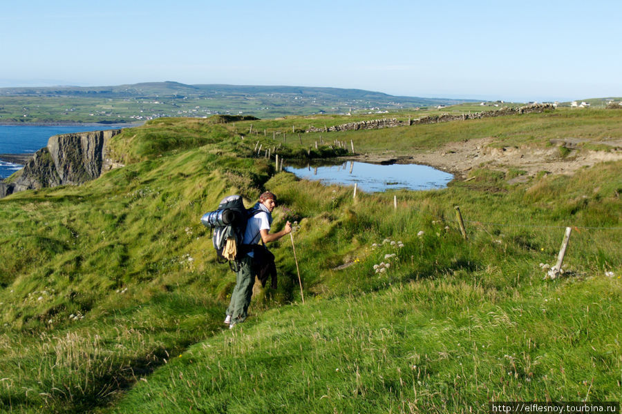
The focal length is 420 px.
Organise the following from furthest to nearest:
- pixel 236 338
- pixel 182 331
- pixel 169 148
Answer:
pixel 169 148, pixel 182 331, pixel 236 338

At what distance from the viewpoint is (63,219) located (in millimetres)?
23547

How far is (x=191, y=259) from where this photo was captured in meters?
16.4

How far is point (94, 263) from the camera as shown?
750 inches

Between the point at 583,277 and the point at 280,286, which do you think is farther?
the point at 280,286

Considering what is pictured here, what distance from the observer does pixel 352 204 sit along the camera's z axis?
56.5ft

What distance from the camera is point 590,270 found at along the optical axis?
8.38m

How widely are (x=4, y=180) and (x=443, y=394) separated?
8944 centimetres

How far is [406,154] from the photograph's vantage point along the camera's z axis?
48.8m

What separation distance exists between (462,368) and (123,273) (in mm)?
16408

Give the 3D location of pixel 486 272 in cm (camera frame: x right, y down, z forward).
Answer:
(388, 146, 935)

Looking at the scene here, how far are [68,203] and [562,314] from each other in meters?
30.3

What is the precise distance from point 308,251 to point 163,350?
6720 mm

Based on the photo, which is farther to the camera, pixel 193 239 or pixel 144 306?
pixel 193 239

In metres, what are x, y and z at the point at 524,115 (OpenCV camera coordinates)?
(34.15, -14.67, 67.69)

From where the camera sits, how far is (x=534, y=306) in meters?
6.15

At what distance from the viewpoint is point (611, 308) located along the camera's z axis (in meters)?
5.48

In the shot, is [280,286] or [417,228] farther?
[417,228]

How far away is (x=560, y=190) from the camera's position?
22.5 m

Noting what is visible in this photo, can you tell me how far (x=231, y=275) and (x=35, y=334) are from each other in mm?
5380

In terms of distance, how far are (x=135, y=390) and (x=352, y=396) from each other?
3.01 meters

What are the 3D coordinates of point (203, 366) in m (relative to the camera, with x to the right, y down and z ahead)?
(-1.53, 2.28, 6.01)

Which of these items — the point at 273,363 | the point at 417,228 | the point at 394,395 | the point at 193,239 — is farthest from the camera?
the point at 193,239
